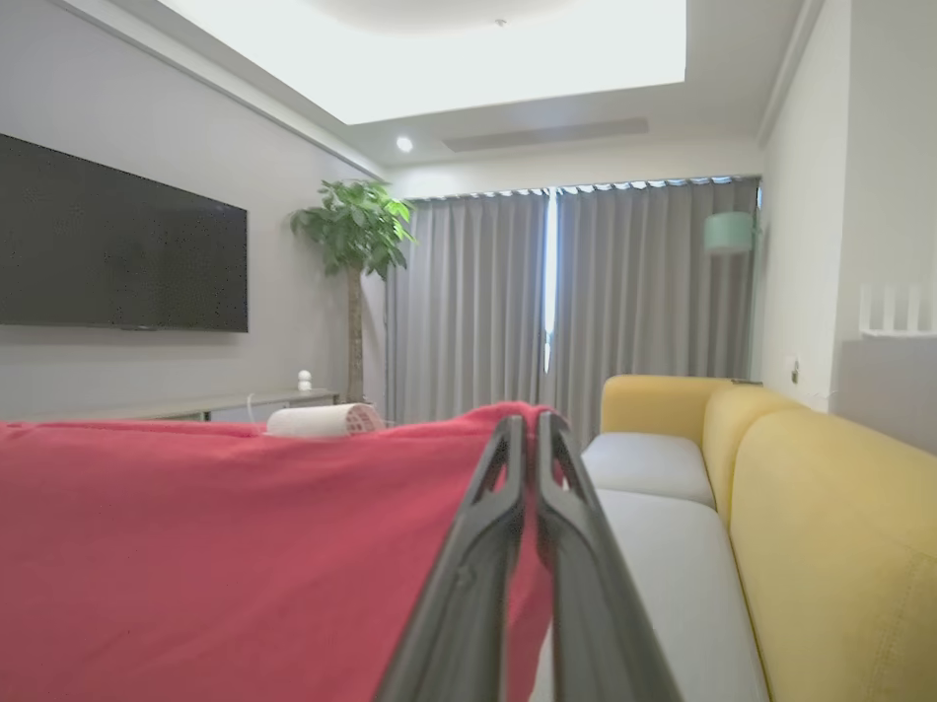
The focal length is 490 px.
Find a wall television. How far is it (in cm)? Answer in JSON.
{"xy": [112, 241], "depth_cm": 207.3}
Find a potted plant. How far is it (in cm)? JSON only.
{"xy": [354, 235], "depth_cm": 318.3}
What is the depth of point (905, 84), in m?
1.44
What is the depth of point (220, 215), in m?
2.56
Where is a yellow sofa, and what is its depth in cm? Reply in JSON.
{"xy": [883, 530], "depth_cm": 53.4}
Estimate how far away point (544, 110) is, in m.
3.10
